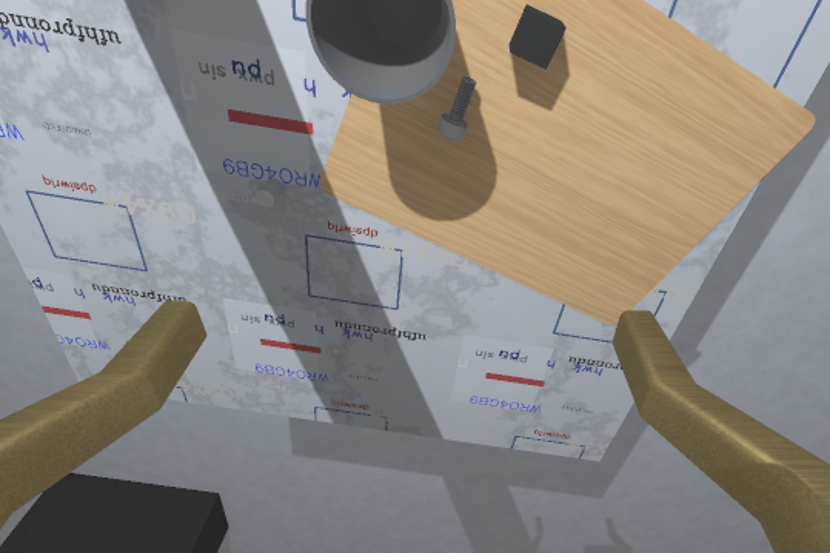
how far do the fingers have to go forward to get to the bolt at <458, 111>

28.9 centimeters

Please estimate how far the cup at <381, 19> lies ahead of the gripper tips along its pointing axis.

30.4 centimeters

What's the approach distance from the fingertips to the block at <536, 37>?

27.3 centimeters

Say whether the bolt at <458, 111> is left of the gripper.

No

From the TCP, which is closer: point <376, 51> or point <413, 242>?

Point <376, 51>

